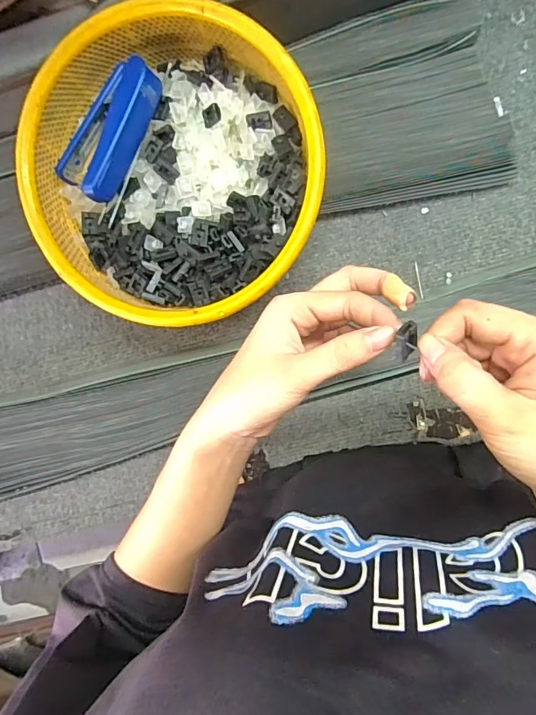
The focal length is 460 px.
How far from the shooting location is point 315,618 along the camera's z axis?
7.95 inches

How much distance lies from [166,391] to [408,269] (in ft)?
0.840

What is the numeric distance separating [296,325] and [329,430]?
207mm

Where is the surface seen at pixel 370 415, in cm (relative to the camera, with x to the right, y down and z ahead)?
(9.9, 5.6, 44.1)

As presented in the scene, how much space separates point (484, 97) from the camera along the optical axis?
392 mm

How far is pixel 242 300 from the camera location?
1.163 feet

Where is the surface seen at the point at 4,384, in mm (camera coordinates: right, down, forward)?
(-278, 29, 499)

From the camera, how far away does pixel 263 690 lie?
0.171 meters

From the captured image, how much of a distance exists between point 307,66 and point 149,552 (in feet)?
1.358

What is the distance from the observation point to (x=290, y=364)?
0.814 feet

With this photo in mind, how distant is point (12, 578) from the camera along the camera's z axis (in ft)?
5.645

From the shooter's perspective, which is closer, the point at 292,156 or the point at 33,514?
the point at 292,156

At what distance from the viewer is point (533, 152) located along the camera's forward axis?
1.341 ft

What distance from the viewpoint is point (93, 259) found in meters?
0.397

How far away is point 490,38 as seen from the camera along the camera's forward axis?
16.00 inches

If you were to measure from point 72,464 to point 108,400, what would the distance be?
87 millimetres

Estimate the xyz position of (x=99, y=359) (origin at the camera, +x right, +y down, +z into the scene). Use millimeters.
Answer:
(-172, 2, 481)

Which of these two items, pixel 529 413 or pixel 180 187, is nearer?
pixel 529 413

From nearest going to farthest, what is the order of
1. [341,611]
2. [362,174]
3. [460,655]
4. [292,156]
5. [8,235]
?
[460,655], [341,611], [292,156], [362,174], [8,235]

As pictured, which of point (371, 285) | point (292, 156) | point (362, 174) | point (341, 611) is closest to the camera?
point (341, 611)

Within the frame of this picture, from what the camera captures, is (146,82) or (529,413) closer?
(529,413)

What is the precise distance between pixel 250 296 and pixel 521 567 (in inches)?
9.56

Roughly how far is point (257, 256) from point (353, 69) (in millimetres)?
191
